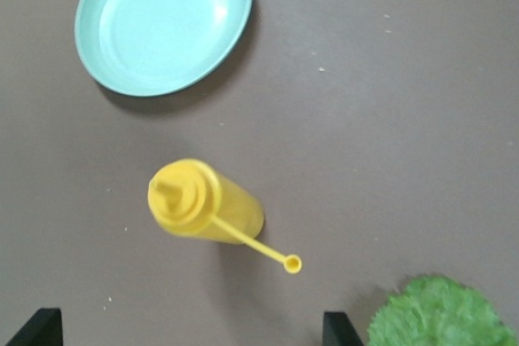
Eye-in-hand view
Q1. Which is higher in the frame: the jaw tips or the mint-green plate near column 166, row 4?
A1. the mint-green plate near column 166, row 4

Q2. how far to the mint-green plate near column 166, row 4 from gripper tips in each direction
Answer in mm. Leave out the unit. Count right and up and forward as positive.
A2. (-51, 191, 342)

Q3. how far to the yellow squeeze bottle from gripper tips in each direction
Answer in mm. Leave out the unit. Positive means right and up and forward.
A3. (-7, 23, 98)

